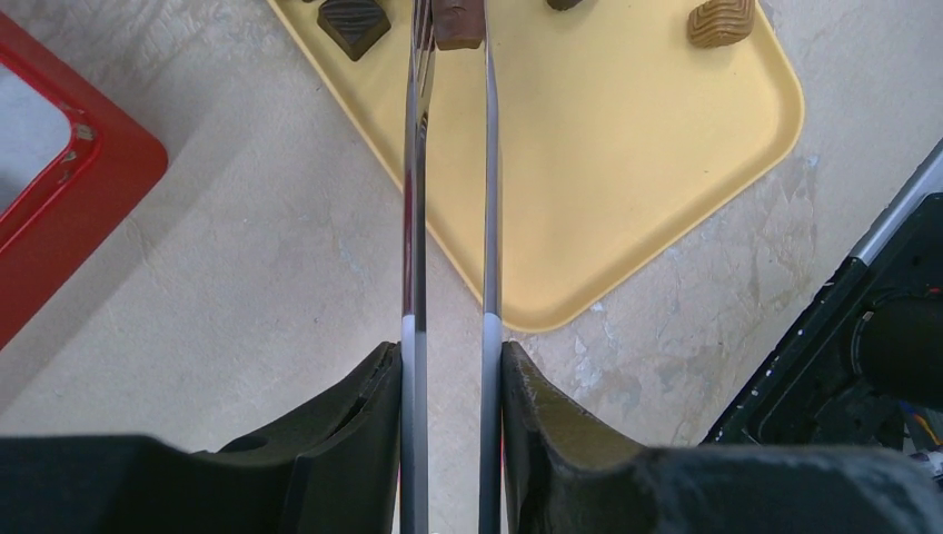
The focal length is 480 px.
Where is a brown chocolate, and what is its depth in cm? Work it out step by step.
Pixel: (456, 22)
Edge pixels: (432, 25), (483, 23)
Size in pixels = sqrt((483 - 432)^2 + (25 - 23)^2) = 51 px
True size: about 1.9 cm
Distance from the camera = focal length * true size / size in pixels = 480 * 1.9 / 51 = 17.9 cm
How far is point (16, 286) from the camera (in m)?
0.19
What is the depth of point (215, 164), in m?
0.23
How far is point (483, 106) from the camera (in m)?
0.25
